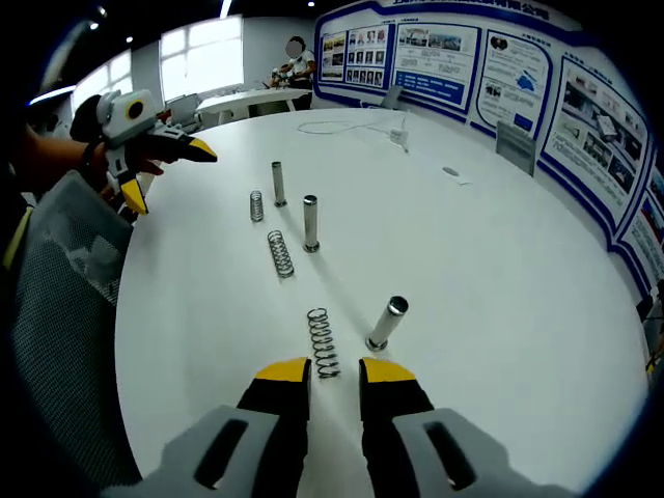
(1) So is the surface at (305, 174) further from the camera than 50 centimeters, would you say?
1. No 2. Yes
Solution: 1. No
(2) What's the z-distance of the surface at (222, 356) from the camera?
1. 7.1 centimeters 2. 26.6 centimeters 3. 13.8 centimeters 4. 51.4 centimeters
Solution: 3. 13.8 centimeters
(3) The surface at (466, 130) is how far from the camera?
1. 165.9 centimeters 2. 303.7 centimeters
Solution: 1. 165.9 centimeters
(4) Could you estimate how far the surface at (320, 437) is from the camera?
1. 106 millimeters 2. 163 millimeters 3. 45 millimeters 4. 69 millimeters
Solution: 1. 106 millimeters
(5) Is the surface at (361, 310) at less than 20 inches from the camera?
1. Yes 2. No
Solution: 1. Yes
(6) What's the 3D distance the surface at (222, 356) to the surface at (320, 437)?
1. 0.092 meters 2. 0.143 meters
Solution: 1. 0.092 meters
